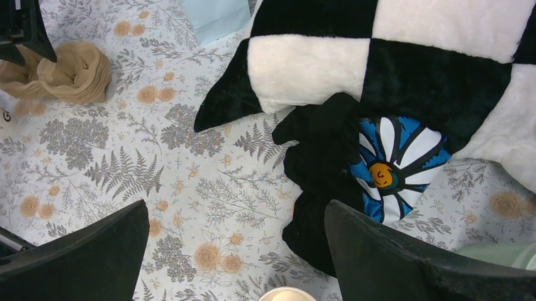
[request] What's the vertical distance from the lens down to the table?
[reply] 19.3 inches
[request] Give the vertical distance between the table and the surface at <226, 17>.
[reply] 1.8 inches
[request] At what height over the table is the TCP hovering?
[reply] 13.5 inches
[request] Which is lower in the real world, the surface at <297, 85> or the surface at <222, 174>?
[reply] the surface at <222, 174>
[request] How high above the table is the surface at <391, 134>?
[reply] 4.0 inches
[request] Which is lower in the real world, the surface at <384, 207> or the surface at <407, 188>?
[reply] the surface at <384, 207>
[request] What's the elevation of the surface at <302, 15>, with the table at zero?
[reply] 6.8 inches
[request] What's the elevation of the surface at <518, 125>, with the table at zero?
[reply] 4.5 inches
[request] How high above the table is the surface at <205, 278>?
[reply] 0.0 inches
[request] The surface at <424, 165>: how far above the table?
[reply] 3.0 inches
